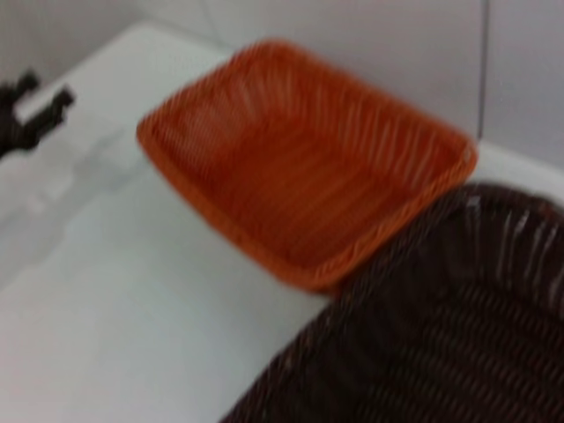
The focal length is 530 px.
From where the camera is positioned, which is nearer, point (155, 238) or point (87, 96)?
point (155, 238)

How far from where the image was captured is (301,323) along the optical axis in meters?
0.451

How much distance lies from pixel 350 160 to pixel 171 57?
33.1 centimetres

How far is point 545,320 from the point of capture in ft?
1.308

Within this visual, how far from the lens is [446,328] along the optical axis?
411 mm

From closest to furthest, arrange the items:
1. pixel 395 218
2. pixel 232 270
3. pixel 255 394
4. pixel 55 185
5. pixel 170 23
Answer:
pixel 255 394
pixel 395 218
pixel 232 270
pixel 55 185
pixel 170 23

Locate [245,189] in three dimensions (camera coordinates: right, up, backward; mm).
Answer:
(-45, 24, -556)

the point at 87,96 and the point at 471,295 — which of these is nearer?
the point at 471,295

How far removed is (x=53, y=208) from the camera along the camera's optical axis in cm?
60.6

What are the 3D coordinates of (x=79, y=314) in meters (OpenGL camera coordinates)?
(-0.198, -0.096, -0.510)

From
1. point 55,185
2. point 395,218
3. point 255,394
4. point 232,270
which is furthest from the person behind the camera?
point 55,185

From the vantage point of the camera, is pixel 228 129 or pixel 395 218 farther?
pixel 228 129

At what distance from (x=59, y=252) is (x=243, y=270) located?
210mm

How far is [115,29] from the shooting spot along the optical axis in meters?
0.896

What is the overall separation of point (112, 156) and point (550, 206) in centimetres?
47.6

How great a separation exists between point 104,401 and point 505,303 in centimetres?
33.5

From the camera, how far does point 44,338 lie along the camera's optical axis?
504mm

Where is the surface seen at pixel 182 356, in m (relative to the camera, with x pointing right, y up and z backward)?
(-0.090, -0.123, -0.459)

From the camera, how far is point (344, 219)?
505 millimetres

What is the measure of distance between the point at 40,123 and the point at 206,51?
0.856 ft

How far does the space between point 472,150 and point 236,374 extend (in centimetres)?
26.4

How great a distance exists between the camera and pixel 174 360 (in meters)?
0.458

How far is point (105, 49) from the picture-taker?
0.782 m
